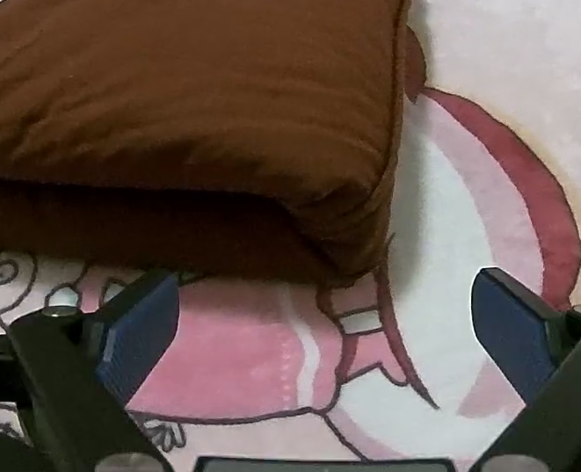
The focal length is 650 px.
Comparing pixel x=497, y=431 and pixel x=465, y=119, the smaller distance from the camera belongs to pixel x=497, y=431.
Pixel x=308, y=128 lies at a distance from pixel x=434, y=265 of about 10.3 cm.
Pixel x=294, y=408 sits 27.6 cm from the camera.
In this image, the depth of pixel x=434, y=265 is roughly 33.0 cm.
